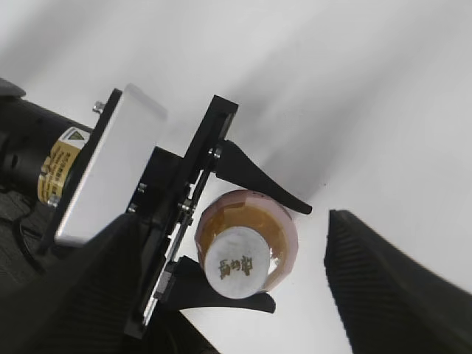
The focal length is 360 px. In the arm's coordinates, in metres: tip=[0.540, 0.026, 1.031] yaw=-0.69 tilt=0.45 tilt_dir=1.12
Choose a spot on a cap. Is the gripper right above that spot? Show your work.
Cap: at (237, 261)
Going straight down, the gripper lands at: (248, 210)
Gap right in the picture ≈ -0.002 m
Gap up in the picture ≈ -0.018 m
Picture right, in the arm's axes = (cos(yaw), sin(yaw)) = (cos(-0.69), sin(-0.69)) = (0.771, -0.637)
Picture up, in the arm's axes = (-sin(yaw), cos(yaw)) = (0.637, 0.771)
Move = gap right × picture right + gap up × picture up = -0.002 × (0.771, -0.637) + (-0.018) × (0.637, 0.771) = (-0.013, -0.013) m
Goal = tip + move = (0.540, 0.026) + (-0.013, -0.013) = (0.527, 0.013) m
Length of the move = √((-0.013)² + (-0.013)²) = 0.018 m
Lined up (within 0.02 m)? 0.018 < 0.02, so yes
